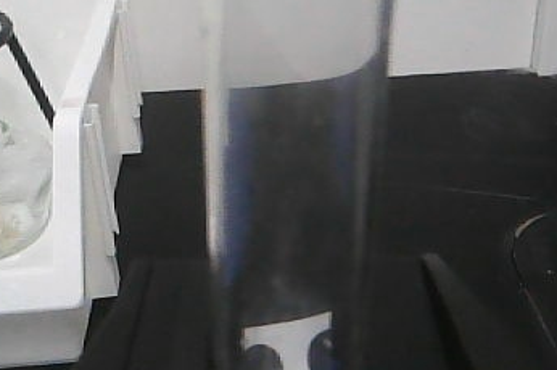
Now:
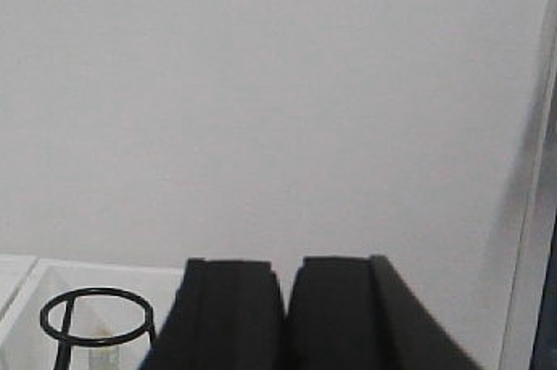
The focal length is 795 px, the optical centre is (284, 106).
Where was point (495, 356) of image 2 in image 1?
[526, 42]
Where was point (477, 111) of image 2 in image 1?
out of view
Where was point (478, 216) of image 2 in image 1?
out of view
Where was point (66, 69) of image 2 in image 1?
out of view
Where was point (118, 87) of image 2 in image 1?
out of view
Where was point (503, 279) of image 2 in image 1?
out of view
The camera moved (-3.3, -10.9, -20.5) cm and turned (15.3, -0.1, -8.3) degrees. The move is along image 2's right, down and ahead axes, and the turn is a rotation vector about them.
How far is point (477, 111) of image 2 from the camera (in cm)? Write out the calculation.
Same point in image 1: out of view, so can't triangulate
Depth ≈ 74.0 cm
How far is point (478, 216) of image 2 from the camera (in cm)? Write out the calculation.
Same point in image 1: out of view, so can't triangulate
Depth ≈ 76.3 cm
